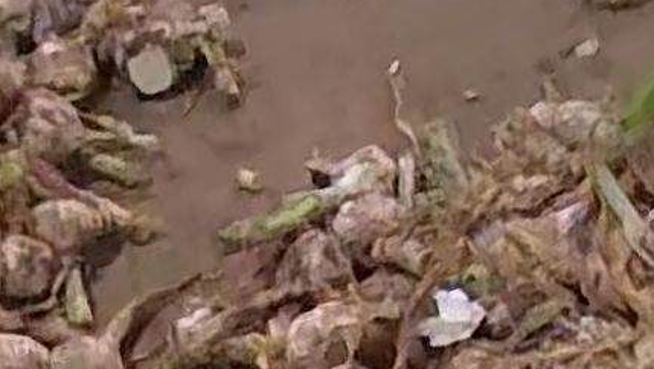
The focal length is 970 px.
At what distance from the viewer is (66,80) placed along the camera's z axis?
781mm

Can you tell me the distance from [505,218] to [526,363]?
0.057 meters

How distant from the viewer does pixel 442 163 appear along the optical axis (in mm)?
377

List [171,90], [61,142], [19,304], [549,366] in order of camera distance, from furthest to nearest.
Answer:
[171,90], [61,142], [19,304], [549,366]

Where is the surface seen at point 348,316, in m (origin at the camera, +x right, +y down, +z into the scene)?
(0.011, 0.065, 0.479)

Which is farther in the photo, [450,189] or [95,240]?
[95,240]

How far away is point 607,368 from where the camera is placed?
14.14 inches

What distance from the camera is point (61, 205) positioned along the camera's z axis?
2.205 ft

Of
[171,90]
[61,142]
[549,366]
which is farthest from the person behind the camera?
[171,90]

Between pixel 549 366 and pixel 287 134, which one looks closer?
pixel 549 366

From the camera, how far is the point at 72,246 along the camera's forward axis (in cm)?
66.8

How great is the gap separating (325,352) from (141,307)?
220 millimetres

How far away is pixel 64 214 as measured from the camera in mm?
669

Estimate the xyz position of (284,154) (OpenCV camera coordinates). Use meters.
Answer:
(-0.034, -0.024, 0.782)

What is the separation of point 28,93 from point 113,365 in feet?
0.884

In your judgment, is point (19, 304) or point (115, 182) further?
point (115, 182)

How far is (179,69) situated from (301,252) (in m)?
0.305

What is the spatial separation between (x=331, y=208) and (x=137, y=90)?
28.1 centimetres

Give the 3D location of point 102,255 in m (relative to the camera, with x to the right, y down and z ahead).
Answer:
(-0.158, 0.050, 0.691)

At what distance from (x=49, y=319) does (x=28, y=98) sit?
207 mm

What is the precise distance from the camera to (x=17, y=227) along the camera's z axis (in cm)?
65.1

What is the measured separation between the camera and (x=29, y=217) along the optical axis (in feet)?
2.154

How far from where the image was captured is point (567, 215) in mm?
474
